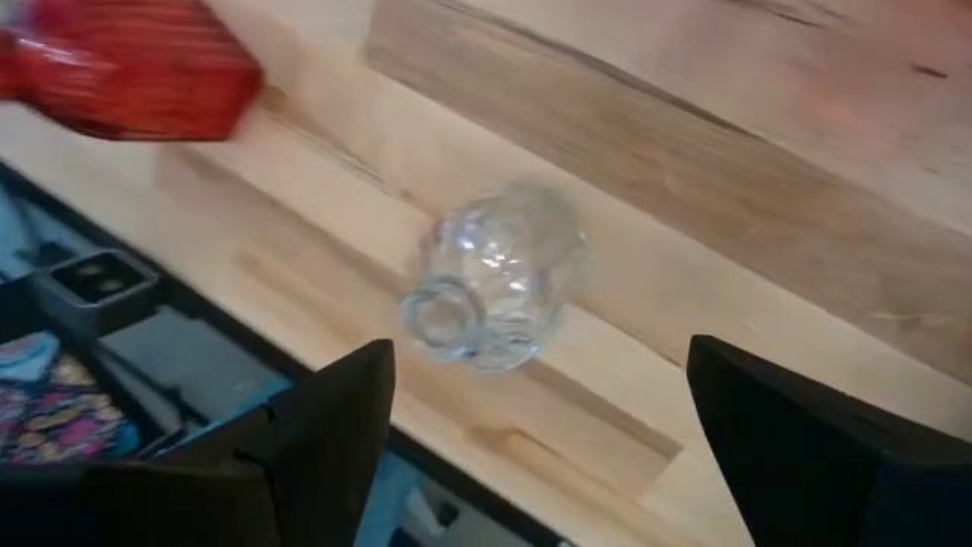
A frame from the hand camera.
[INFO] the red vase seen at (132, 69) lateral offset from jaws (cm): left by 15.7
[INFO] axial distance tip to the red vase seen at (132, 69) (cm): 11.6
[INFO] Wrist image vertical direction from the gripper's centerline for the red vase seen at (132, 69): up
